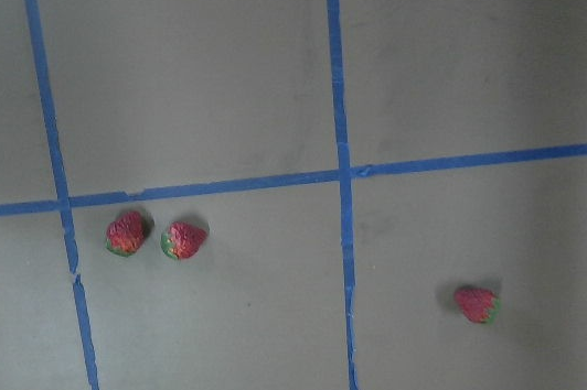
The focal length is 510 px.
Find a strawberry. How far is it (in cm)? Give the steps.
Pixel: (480, 304)
Endpoints: (477, 289), (477, 322)
Apparent size = 322 - 289 = 33 px
Actual size ≈ 2.9 cm
Depth = focal length × actual size / apparent size = 510 × 2.9 / 33 = 44.8 cm
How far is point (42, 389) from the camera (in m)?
0.480
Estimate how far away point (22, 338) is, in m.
0.470
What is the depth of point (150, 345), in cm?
47.2
